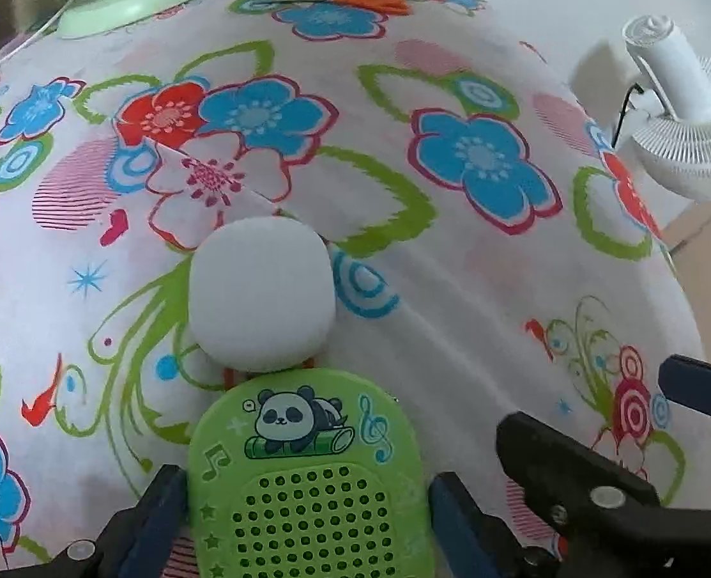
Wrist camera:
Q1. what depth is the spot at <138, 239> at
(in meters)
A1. Maybe 0.144 meters.

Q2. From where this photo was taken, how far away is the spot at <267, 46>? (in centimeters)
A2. It's about 22.1 centimeters away.

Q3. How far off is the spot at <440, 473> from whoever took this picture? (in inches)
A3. That's 4.2 inches.

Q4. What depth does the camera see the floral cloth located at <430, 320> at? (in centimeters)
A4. Roughly 14.0 centimeters.

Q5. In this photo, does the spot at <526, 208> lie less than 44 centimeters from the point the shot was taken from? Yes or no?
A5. yes

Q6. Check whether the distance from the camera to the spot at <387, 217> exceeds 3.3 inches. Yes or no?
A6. yes

